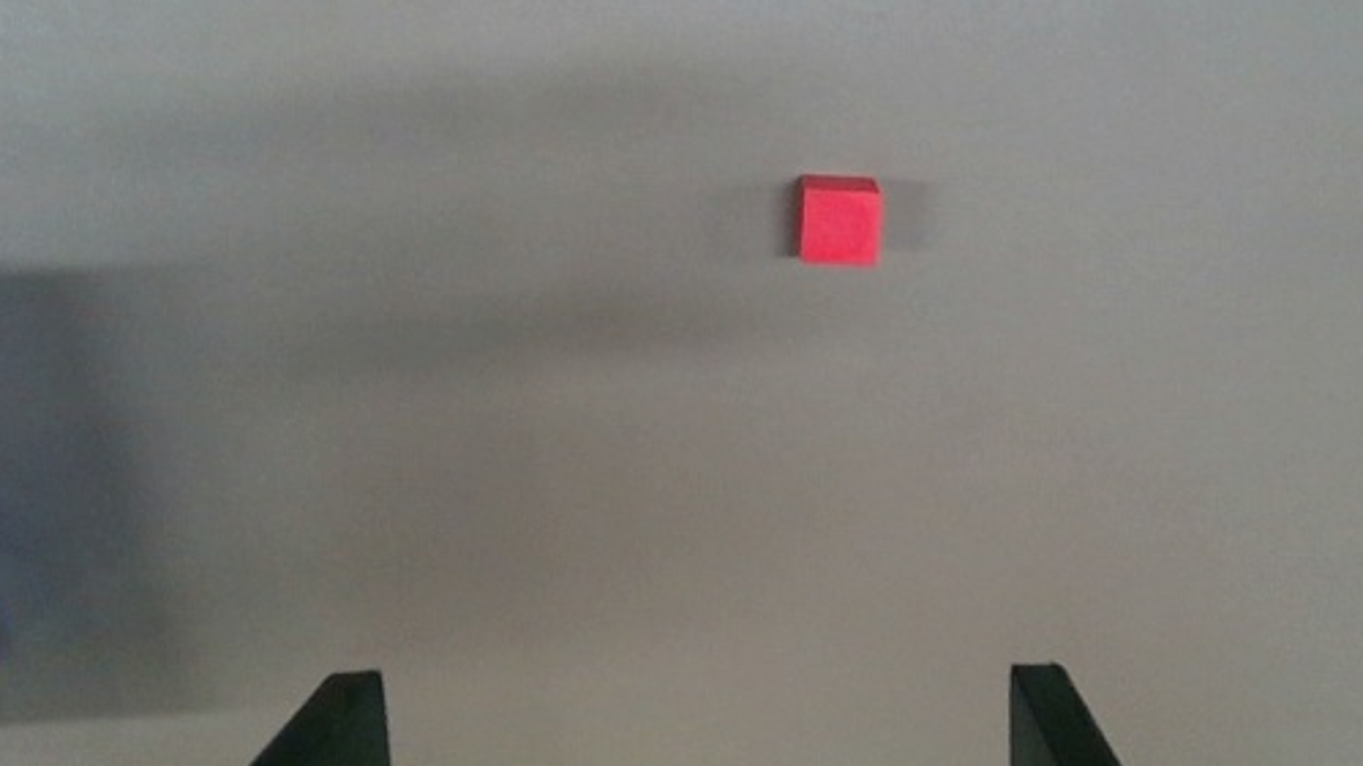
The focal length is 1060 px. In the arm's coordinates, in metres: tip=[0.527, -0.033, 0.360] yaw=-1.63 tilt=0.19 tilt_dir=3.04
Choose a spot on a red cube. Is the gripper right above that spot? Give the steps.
Red cube: at (838, 205)
Going straight down, the gripper lands at: (744, 191)
Error right in the picture ≈ 0.043 m
Error up in the picture ≈ 0.000 m
Picture right, in the arm's axes = (cos(yaw), sin(yaw)) = (cos(-1.63), sin(-1.63)) = (-0.059, -0.998)
Picture up, in the arm's axes = (-sin(yaw), cos(yaw)) = (0.998, -0.059)
Move = error right * picture right + error up * picture up = 0.043 * (-0.059, -0.998) + 0.000 * (0.998, -0.059) = (-0.003, -0.043) m
Goal = tip + move = (0.527, -0.033) + (-0.003, -0.043) = (0.524, -0.076) m
Length of the move = sqrt((-0.003)^2 + (-0.043)^2) = 0.043 m
Lined up (within 0.02 m)? 0.043 >= 0.02, so no
